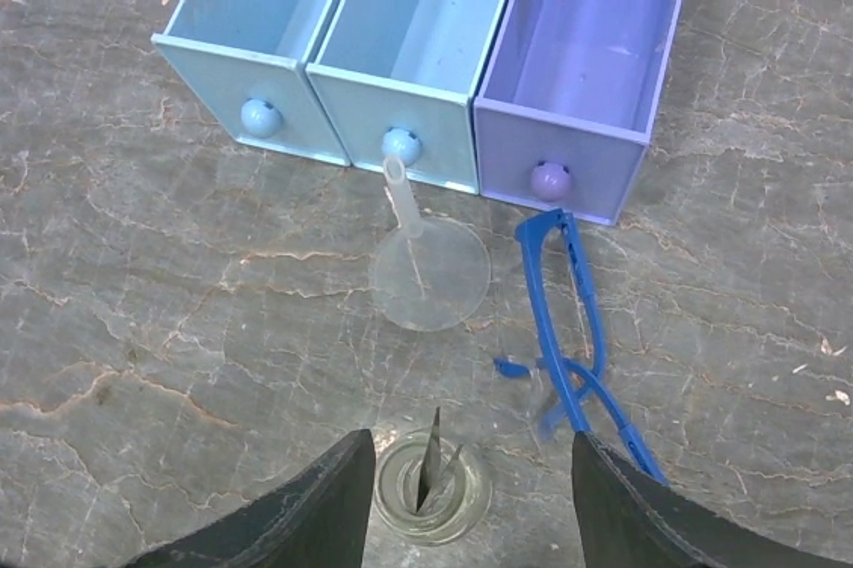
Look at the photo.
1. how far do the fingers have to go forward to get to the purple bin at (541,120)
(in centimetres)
Roughly 15.2 cm.
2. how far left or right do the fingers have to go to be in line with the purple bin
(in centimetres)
2.8 cm right, approximately.
